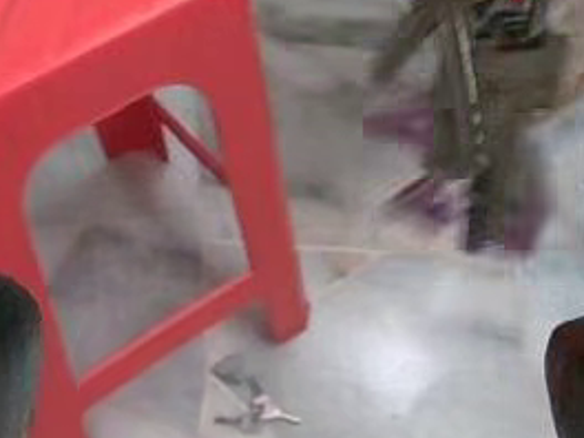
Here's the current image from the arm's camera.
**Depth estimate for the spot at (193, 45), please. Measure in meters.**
0.629 m.

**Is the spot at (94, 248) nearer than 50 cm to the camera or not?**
No.

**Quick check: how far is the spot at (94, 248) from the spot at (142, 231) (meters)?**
0.060 m.

